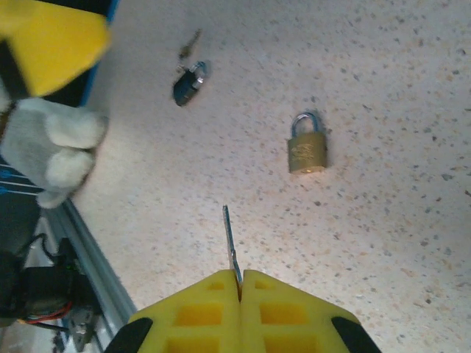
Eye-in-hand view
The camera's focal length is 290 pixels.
After rotating the photo 90 degrees clockwise, is the dark teal padlock near x=186, y=85 higher or lower than the small brass padlock near x=307, y=148?
Higher
Would a stick that only spans the distance from the camera to the small brass padlock near x=307, y=148 be long enough to touch the dark teal padlock near x=186, y=85 from the camera?
No
Suppose the small brass padlock near x=307, y=148 were placed in the dark teal padlock near x=186, y=85's spot. Would it appear larger in the camera image than it does now?
No
If you extend the line from the dark teal padlock near x=186, y=85 through the small brass padlock near x=307, y=148 beyond the small brass padlock near x=307, y=148, does it keep heading left or right horizontally?
Right
